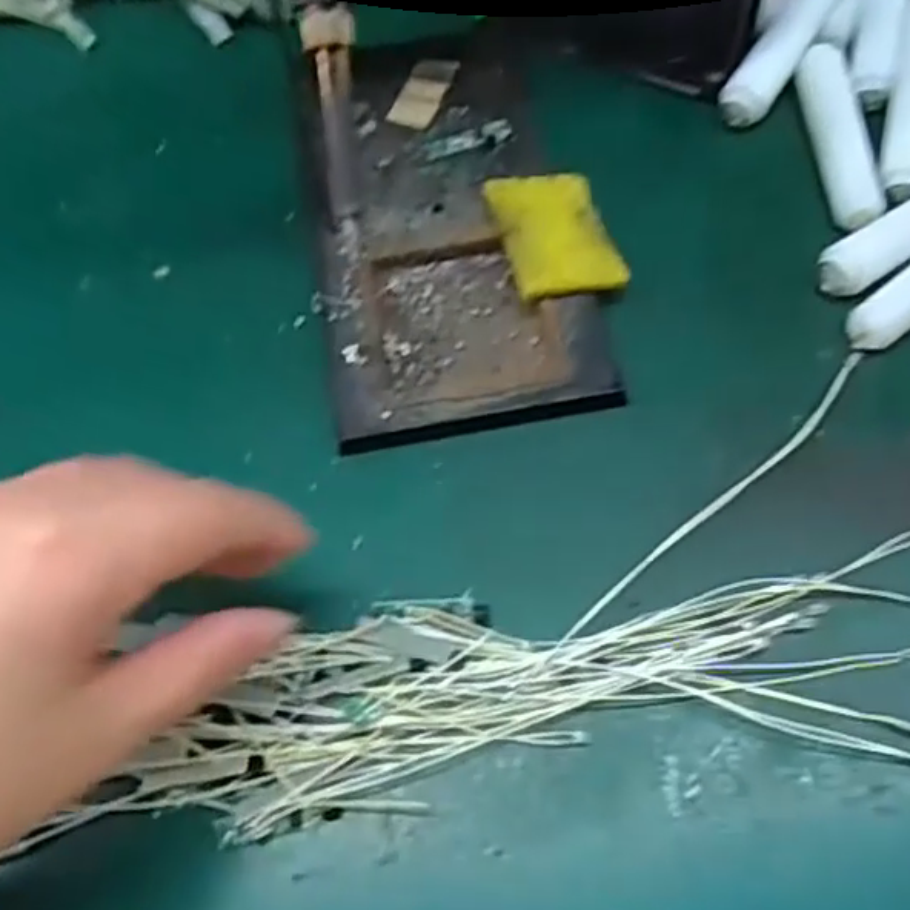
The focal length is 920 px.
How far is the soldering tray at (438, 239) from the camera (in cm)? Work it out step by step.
Edges: (414, 42), (483, 430)
True size: about 15.7 cm
Apparent size = sqrt((483 - 414)^2 + (430 - 42)^2) = 394 px
Depth = focal length * true size / apparent size = 920 * 15.7 / 394 = 36.7 cm
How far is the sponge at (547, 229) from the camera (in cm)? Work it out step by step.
Edges: (483, 184), (627, 283)
True size: about 6.6 cm
Apparent size = sqrt((627 - 483)^2 + (283 - 184)^2) = 175 px
Depth = focal length * true size / apparent size = 920 * 6.6 / 175 = 34.7 cm
